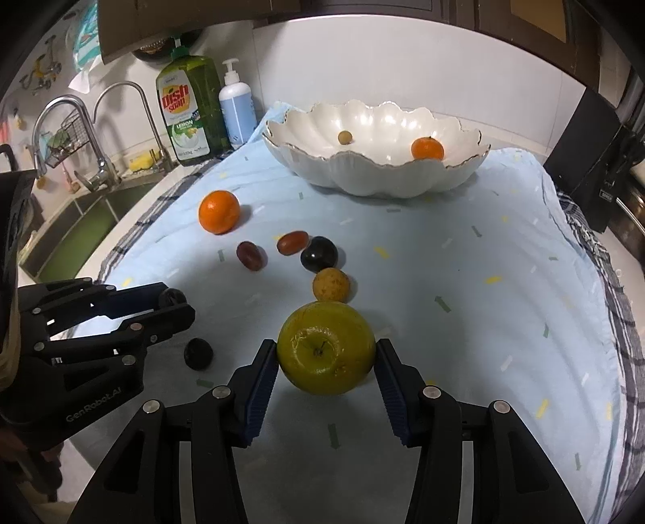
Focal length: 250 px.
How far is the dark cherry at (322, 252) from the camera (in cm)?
19.4
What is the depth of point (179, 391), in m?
0.14
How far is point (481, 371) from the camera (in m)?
0.13
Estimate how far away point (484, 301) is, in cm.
16.3
